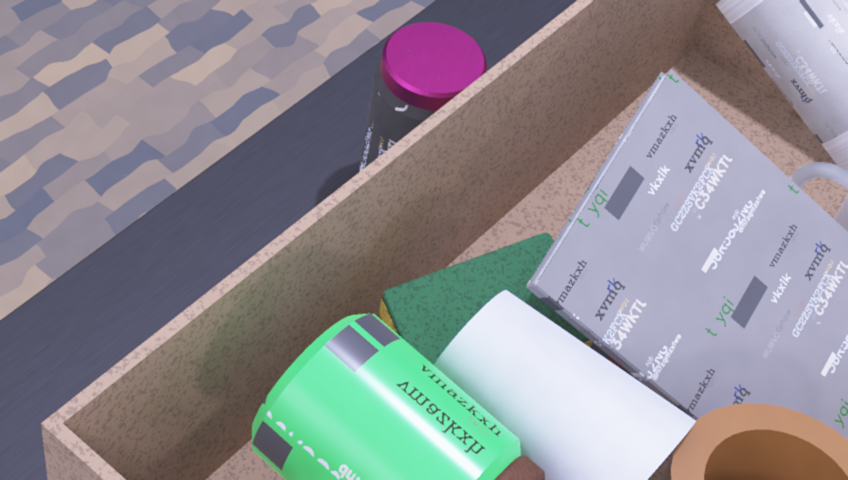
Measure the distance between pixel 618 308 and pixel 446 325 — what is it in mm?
91

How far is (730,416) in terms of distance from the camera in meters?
0.73

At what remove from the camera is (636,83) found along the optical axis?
102.4 cm

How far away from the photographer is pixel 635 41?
3.165 feet

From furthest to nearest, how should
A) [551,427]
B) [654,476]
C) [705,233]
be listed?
1. [654,476]
2. [705,233]
3. [551,427]

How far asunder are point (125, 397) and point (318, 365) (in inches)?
3.56

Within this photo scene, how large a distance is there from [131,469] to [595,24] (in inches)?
14.77

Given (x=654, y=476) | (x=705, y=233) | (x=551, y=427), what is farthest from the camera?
(x=654, y=476)

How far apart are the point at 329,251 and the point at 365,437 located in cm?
14.0

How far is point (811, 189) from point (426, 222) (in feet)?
1.02

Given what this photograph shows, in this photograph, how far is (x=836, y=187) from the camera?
1.02 m

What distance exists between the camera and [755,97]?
41.95 inches

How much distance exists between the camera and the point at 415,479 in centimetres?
64.3

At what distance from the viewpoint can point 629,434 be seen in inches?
27.16

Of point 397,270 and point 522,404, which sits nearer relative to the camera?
point 522,404

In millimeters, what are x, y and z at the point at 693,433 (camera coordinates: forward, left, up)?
(715, -129, -93)

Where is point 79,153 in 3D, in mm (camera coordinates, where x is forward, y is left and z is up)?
(1836, 424, 107)

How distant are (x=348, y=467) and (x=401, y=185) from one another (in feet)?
0.62

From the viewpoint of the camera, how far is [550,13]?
1095 mm

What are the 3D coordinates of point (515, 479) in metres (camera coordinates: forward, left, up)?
(0.653, -0.040, -0.105)

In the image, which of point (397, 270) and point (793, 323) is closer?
point (793, 323)

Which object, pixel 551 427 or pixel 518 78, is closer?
pixel 551 427

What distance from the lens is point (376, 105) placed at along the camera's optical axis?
89.1 centimetres
